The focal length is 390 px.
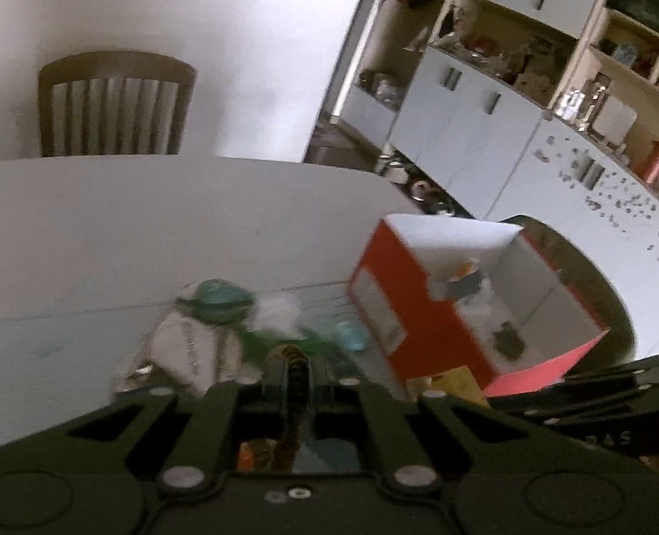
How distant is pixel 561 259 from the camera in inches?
32.01

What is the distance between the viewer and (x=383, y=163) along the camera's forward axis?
8.701ft

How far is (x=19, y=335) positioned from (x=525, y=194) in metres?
2.201

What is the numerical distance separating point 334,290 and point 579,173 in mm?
1819

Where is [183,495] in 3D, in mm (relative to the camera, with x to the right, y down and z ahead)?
(-23, 37, 52)

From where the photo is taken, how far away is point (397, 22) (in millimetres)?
2664

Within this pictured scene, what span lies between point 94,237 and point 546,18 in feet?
7.601

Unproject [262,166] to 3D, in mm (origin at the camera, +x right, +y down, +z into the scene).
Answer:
(-109, -165, 625)

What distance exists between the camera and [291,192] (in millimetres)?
595

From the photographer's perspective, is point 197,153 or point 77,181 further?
point 197,153

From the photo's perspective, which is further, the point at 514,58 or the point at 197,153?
the point at 514,58

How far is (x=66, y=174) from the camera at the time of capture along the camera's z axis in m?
0.445

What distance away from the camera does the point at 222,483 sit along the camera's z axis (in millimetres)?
56

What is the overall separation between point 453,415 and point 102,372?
0.297 m

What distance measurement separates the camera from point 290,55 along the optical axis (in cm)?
119.8

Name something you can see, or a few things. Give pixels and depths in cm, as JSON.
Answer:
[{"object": "red box", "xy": [404, 302], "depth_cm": 38.0}]

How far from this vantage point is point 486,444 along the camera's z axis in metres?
0.068

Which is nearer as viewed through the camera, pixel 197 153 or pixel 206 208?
pixel 206 208
